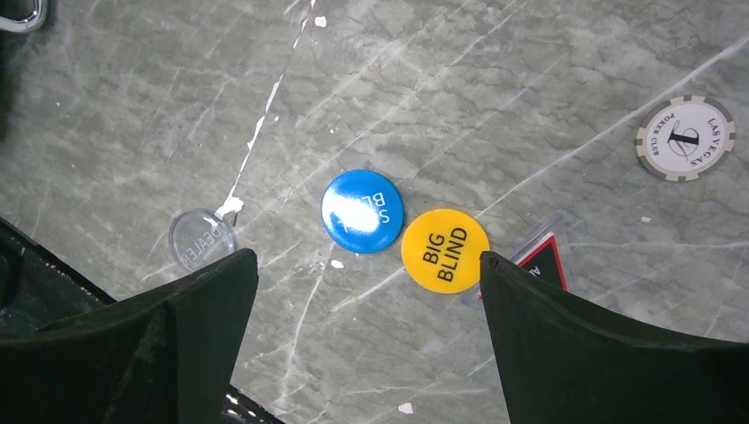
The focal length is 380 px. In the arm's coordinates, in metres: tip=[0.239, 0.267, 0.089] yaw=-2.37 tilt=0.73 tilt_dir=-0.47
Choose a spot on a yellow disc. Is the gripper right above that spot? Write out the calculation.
Yellow disc: pixel (445, 240)
Going straight down, the gripper lands at: (409, 219)
Error right in the picture ≈ 0.021 m
Error up in the picture ≈ -0.011 m
Picture right, in the arm's axes = (cos(yaw), sin(yaw)) = (cos(-2.37), sin(-2.37)) = (-0.717, -0.697)
Picture up, in the arm's axes = (-sin(yaw), cos(yaw)) = (0.697, -0.717)
Move = error right · picture right + error up · picture up = 0.021 · (-0.717, -0.697) + (-0.011) · (0.697, -0.717) = (-0.023, -0.007) m
New position = tip + move = (0.239, 0.267) + (-0.023, -0.007) = (0.216, 0.260) m
Length of the move = √((-0.023)² + (-0.007)²) = 0.024 m
Lined up (within 0.02 m)? 0.024 ≥ 0.02, so no
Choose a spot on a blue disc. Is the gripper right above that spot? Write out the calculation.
Blue disc: pixel (362, 202)
Going straight down, the gripper lands at: (409, 219)
Error right in the picture ≈ -0.026 m
Error up in the picture ≈ 0.009 m
Picture right, in the arm's axes = (cos(yaw), sin(yaw)) = (cos(-2.37), sin(-2.37)) = (-0.717, -0.697)
Picture up, in the arm's axes = (-sin(yaw), cos(yaw)) = (0.697, -0.717)
Move = error right · picture right + error up · picture up = -0.026 · (-0.717, -0.697) + 0.009 · (0.697, -0.717) = (0.025, 0.012) m
New position = tip + move = (0.239, 0.267) + (0.025, 0.012) = (0.264, 0.279) m
Length of the move = √(0.025² + 0.012²) = 0.028 m
Lined up (within 0.02 m)? 0.028 ≥ 0.02, so no
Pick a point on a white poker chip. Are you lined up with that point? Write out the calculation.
White poker chip: pixel (684, 139)
Going straight down, the gripper lands at: (409, 219)
Error right in the picture ≈ 0.132 m
Error up in the picture ≈ 0.046 m
Picture right, in the arm's axes = (cos(yaw), sin(yaw)) = (cos(-2.37), sin(-2.37)) = (-0.717, -0.697)
Picture up, in the arm's axes = (-sin(yaw), cos(yaw)) = (0.697, -0.717)
Move = error right · picture right + error up · picture up = 0.132 · (-0.717, -0.697) + 0.046 · (0.697, -0.717) = (-0.063, -0.125) m
New position = tip + move = (0.239, 0.267) + (-0.063, -0.125) = (0.176, 0.142) m
Length of the move = √((-0.063)² + (-0.125)²) = 0.140 m
Lined up (within 0.02 m)? 0.140 ≥ 0.02, so no
